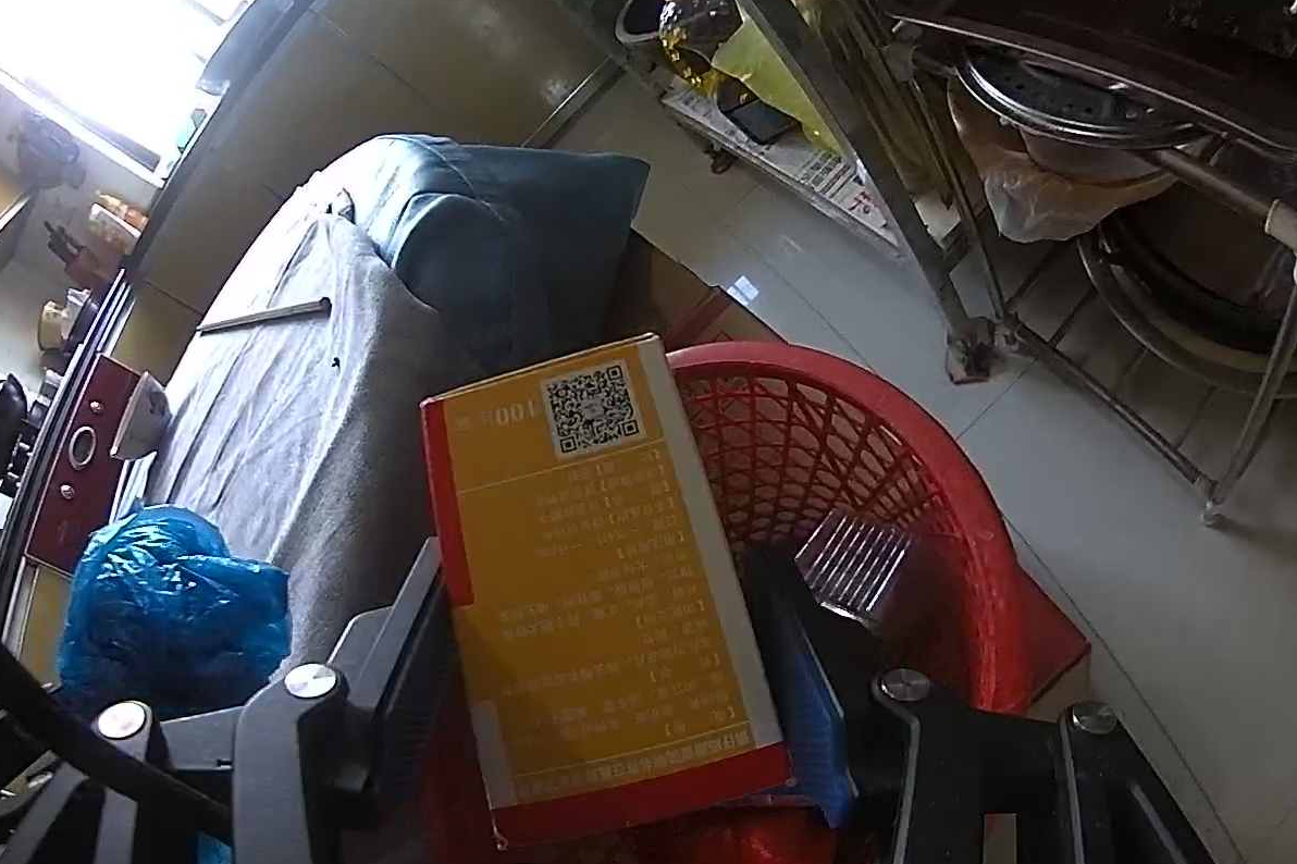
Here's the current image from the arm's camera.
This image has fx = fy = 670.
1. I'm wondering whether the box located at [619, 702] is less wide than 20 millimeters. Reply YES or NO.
NO
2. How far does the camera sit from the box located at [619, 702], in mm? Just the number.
91
